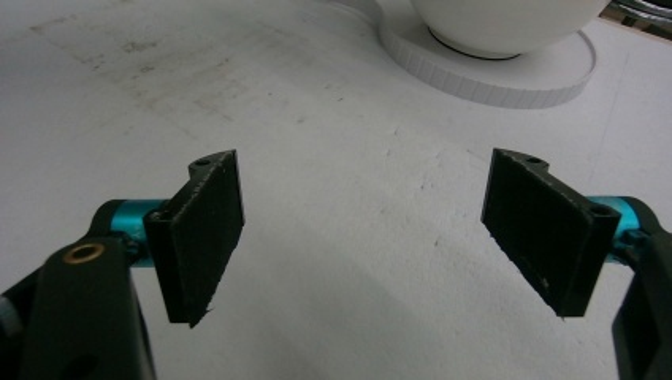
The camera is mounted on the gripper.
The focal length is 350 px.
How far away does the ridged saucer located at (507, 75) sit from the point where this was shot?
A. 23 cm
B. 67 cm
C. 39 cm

A

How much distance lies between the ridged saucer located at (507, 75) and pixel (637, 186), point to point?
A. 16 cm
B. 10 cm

B

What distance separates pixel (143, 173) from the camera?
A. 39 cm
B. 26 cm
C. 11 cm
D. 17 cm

D

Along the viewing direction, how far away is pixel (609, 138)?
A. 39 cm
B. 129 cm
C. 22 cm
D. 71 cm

C

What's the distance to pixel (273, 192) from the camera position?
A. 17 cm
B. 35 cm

A

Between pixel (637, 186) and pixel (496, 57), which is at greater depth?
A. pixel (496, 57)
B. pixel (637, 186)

A

